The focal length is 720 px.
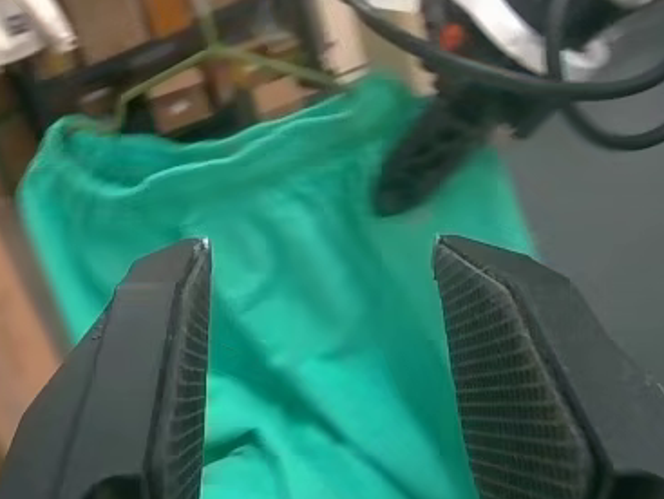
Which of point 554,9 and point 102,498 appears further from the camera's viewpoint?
point 554,9

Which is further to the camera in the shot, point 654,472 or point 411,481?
point 411,481

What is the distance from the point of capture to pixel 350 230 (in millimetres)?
342

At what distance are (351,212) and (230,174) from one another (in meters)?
0.060

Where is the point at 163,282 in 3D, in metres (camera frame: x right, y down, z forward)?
(-0.019, 0.004, 0.079)

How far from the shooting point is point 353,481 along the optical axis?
350 mm

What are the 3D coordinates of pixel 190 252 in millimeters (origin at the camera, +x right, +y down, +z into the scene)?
(-17, 0, 86)

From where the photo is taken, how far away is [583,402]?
2.60 inches

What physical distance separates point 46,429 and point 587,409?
4.8cm

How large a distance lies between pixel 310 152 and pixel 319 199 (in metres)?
0.023

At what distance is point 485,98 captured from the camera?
28.2 cm

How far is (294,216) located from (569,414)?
27.7 cm

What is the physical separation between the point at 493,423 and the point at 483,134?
0.224 m

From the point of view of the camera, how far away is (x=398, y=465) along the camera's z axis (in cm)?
34.9

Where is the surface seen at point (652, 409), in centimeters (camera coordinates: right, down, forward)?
(2.8, 1.4, 6.6)

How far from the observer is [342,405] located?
356mm

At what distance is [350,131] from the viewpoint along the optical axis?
32.6 centimetres

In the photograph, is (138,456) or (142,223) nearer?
(138,456)

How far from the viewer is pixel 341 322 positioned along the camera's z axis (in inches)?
13.95

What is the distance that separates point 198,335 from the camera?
83mm
